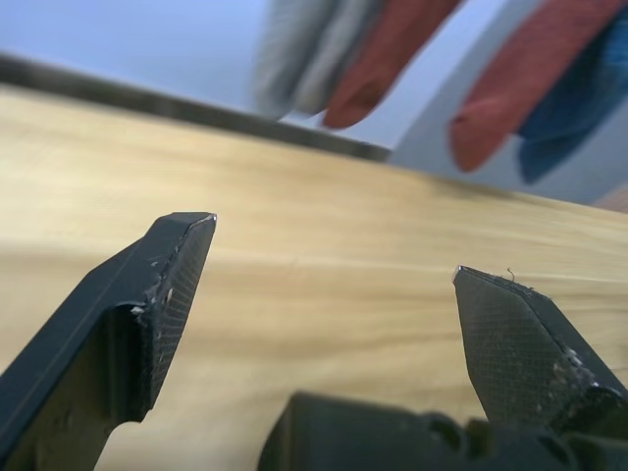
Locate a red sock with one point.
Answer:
(393, 50)

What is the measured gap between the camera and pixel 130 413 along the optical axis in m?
0.069

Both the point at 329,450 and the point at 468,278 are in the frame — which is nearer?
the point at 329,450

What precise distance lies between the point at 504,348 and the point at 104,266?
8.0cm

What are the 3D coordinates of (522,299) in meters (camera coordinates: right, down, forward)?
(0.043, 0.013, 0.079)

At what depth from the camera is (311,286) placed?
251 mm

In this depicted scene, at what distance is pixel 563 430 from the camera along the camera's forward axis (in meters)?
0.065

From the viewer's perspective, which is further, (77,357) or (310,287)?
(310,287)

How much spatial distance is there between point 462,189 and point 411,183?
0.170 ft

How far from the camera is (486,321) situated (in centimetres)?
9.0

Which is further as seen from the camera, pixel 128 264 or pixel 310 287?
pixel 310 287

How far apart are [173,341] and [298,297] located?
16.9 centimetres

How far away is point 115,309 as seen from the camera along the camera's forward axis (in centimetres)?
6.0

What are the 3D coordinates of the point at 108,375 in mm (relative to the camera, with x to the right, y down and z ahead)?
(-33, 23, 63)

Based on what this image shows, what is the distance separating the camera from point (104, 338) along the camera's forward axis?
60mm

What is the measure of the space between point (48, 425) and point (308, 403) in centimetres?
3.6

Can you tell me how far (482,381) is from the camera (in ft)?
0.290

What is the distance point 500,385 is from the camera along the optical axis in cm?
8.1
